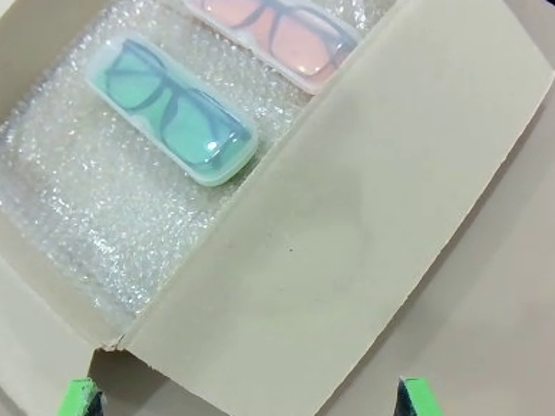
Input: How far does the spot at (420, 393) lie from the point of view of this shot, in inches? Digits only.
Output: 4.9
Input: The spot at (40, 105) is how far from the spot at (420, 393), in inches? Digits only.
Output: 16.2
Input: Can you tell me whether the spot at (284, 15) or the spot at (46, 339) is closer to the camera?
Output: spot at (46, 339)
Input: closer one? the spot at (40, 105) / the spot at (258, 332)
Output: spot at (258, 332)
Input: At what distance from the camera does the spot at (515, 162) appear, in inches? Digits only.
Output: 14.3
Input: Looking at this photo, what's the depth of the spot at (157, 198), in inches? Digits only.
Output: 15.1
